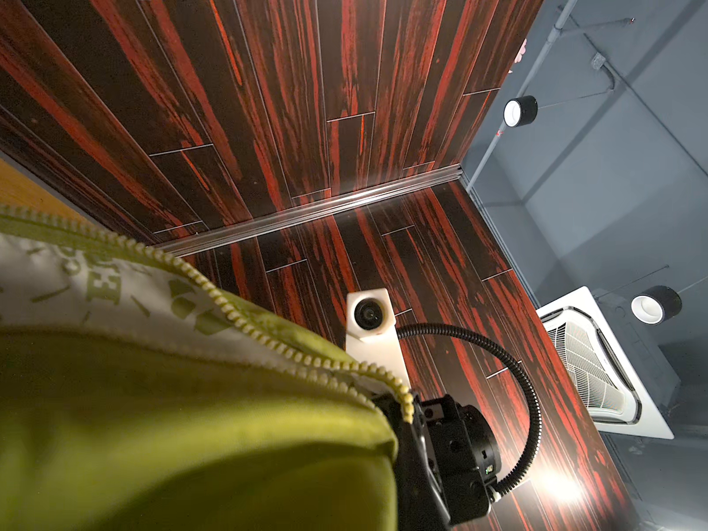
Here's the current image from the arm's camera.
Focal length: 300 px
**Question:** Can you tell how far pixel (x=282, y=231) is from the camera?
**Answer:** That's 0.89 meters.

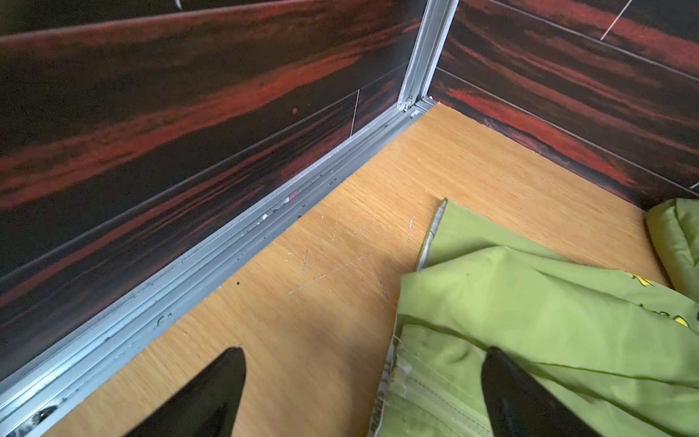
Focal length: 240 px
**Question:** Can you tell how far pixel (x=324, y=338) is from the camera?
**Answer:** That's 0.20 meters.

